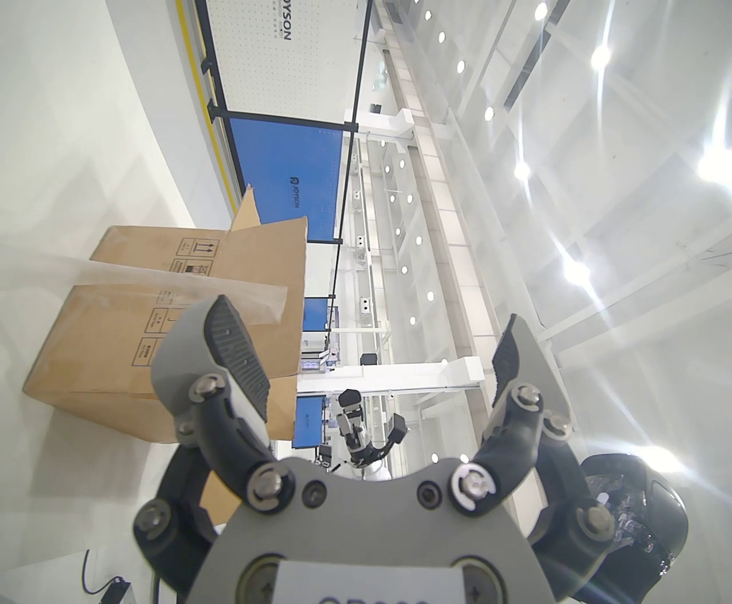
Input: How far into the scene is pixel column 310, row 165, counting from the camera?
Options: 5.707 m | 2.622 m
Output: 2.622 m
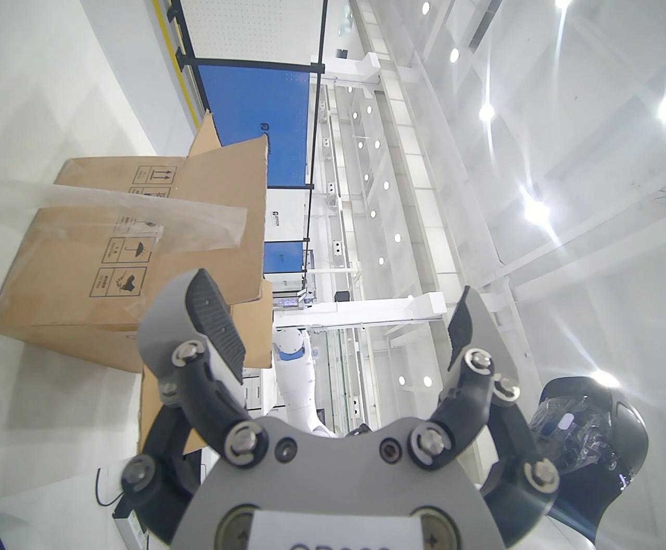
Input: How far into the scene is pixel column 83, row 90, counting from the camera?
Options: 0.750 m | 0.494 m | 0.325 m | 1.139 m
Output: 0.325 m
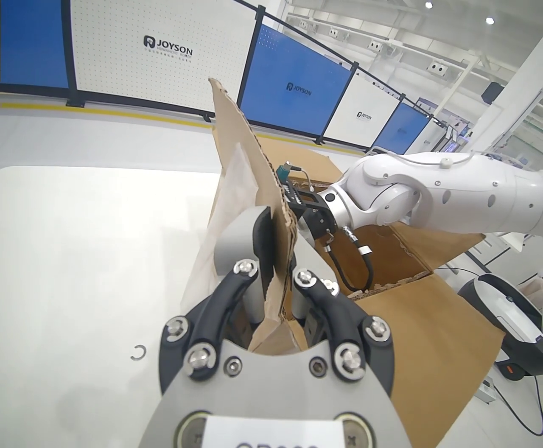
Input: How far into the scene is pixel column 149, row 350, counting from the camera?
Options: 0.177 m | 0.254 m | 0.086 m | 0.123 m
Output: 0.254 m
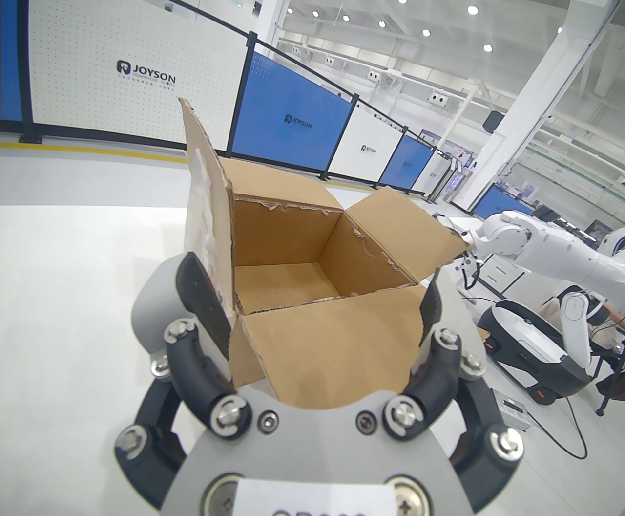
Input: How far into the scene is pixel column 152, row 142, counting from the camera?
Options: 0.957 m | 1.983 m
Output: 1.983 m
